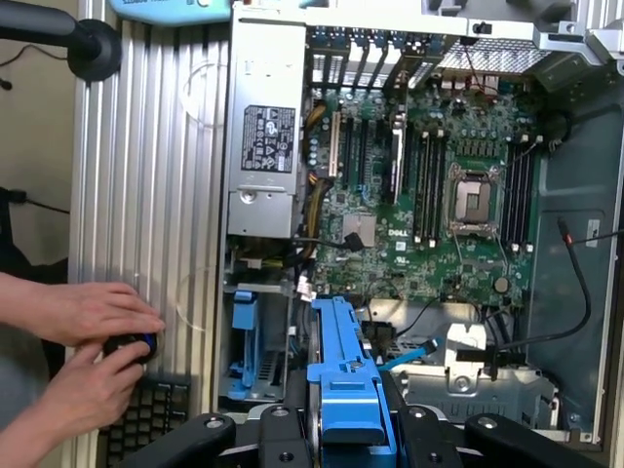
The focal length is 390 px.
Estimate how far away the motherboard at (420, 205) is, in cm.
53.9
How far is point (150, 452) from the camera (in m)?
0.085
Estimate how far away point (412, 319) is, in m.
0.556
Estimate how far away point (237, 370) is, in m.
0.431
